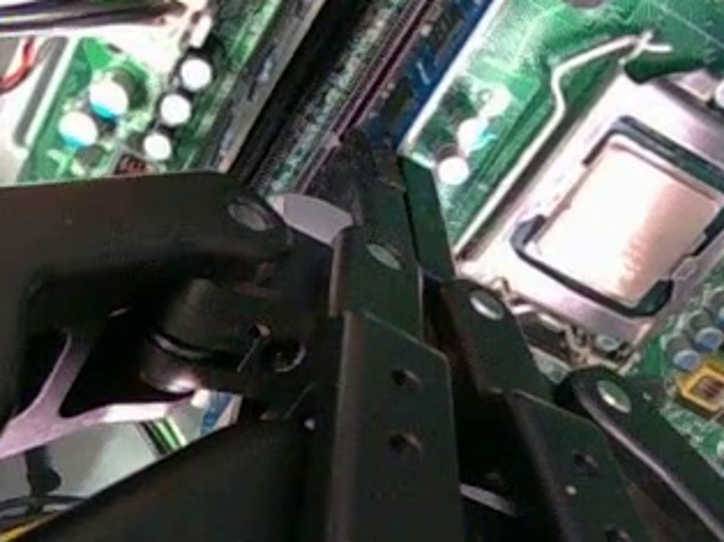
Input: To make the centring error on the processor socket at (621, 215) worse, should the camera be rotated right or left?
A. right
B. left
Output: B
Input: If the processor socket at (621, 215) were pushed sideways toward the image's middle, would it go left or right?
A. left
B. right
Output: A
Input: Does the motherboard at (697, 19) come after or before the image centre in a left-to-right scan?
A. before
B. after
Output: B
